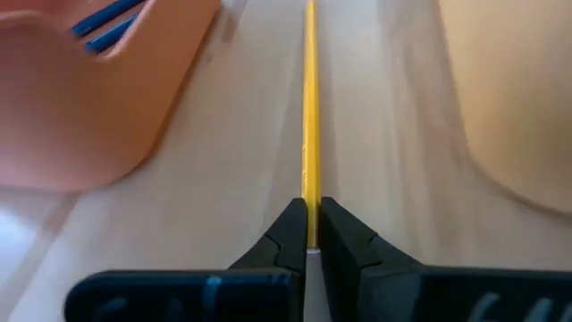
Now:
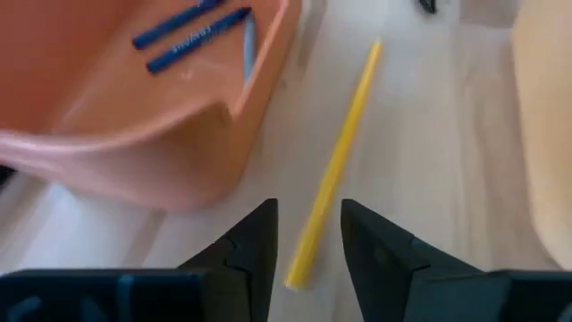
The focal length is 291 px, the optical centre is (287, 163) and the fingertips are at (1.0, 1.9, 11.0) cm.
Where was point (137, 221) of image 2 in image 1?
[44, 209]
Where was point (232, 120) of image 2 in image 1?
[105, 61]
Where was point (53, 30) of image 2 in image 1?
out of view
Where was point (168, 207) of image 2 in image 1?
[74, 186]
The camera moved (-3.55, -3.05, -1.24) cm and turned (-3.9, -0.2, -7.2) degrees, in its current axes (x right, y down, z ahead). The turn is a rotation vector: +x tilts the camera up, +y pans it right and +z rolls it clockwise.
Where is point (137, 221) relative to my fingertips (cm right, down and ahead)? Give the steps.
Match in image 1: (44, 209)
Lens distortion: small
Corrected for the turn = (44, 209) rotated by (3.9, 0.2, 7.2) degrees = (44, 158)
Parallax in x = 44 - 137 = -93 px
Pixels from centre = 44 - 287 = -243 px
Depth = (focal length · move right - pixels from centre · move ahead) / parallax = (291 · (-3.55) - (-243) · (-1.24)) / (-93) = (-1033.05 - 301.32) / (-93) = -1334.37 / (-93) = 14.3 cm
Right of the camera = (x - centre x) · depth / focal length = (137 - 287) · 14.3 / 291 = -7.4 cm
Down from the camera = (y - centre y) · depth / focal length = (221 - 163) · 14.3 / 291 = 2.9 cm
From the fingertips = (right, down, depth) - fingertips = (-7.4, 2.9, 14.3) - (1.0, 1.9, 11.0) = (-8.4, 1.0, 3.3) cm
Between the fingers? no
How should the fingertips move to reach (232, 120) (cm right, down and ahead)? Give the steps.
Match in image 1: (105, 61)
Lens distortion: small
Corrected for the turn = (105, 61) rotated by (3.9, 0.2, 7.2) degrees = (117, 16)
Parallax in x = 117 - 232 = -115 px
Pixels from centre = 117 - 287 = -170 px
Depth = (focal length · move right - pixels from centre · move ahead) / parallax = (291 · (-3.55) - (-170) · (-1.24)) / (-115) = (-1033.05 - 210.8) / (-115) = -1243.85 / (-115) = 10.8 cm
Right of the camera = (x - centre x) · depth / focal length = (232 - 287) · 10.8 / 291 = -2.0 cm
Down from the camera = (y - centre y) · depth / focal length = (120 - 163) · 10.8 / 291 = -1.6 cm
From the fingertips = (right, down, depth) - fingertips = (-2.0, -1.6, 10.8) - (1.0, 1.9, 11.0) = (-3.0, -3.5, -0.2) cm
Between the fingers? no
